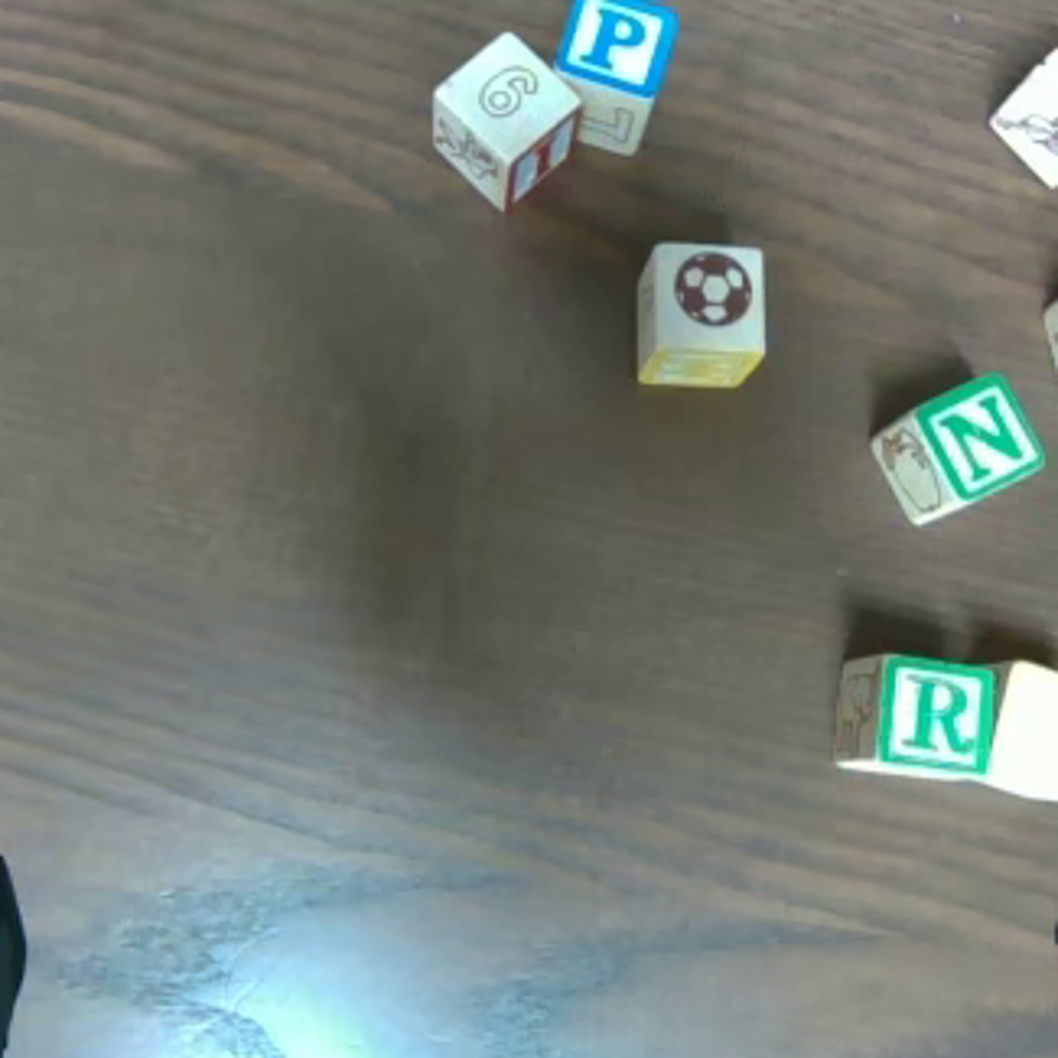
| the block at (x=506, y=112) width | 4 centimetres |
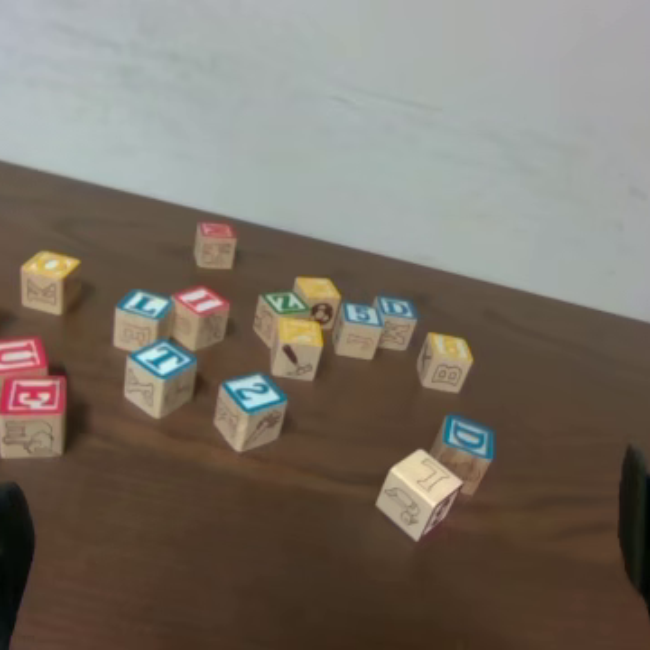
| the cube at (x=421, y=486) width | 4 centimetres |
